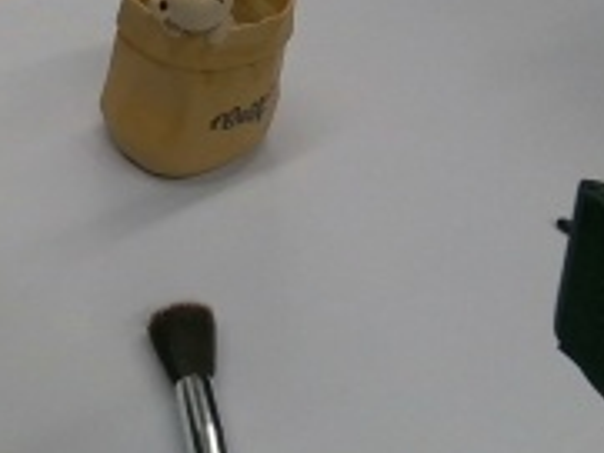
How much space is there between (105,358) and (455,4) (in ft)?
1.244

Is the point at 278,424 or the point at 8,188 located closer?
the point at 278,424

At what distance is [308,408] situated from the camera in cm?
26.3

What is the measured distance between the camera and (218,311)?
284mm

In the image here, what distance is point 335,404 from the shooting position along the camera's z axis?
26.6 centimetres

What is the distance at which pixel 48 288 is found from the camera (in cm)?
27.2

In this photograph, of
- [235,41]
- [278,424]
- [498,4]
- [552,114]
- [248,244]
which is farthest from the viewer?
[498,4]

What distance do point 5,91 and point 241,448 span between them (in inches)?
8.75

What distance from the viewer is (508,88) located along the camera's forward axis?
0.452m

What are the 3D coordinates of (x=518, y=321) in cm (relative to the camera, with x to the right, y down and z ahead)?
(8.4, 3.7, 31.6)

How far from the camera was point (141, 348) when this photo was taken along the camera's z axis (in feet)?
0.863

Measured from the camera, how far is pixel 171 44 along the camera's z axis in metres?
0.284

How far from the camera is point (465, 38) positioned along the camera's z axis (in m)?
0.487

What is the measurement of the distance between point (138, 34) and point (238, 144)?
7.1cm

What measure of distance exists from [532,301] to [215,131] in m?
0.150

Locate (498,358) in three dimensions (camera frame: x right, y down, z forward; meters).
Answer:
(0.072, 0.049, 0.300)

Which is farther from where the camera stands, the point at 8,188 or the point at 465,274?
the point at 465,274

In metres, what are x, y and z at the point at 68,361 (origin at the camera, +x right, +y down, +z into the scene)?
(-0.083, 0.048, 0.252)

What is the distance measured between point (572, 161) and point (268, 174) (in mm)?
166

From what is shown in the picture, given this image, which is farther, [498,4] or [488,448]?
[498,4]

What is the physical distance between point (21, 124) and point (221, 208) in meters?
0.110

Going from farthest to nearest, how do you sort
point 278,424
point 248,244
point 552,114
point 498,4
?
point 498,4, point 552,114, point 248,244, point 278,424

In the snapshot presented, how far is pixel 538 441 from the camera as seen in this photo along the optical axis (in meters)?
0.276
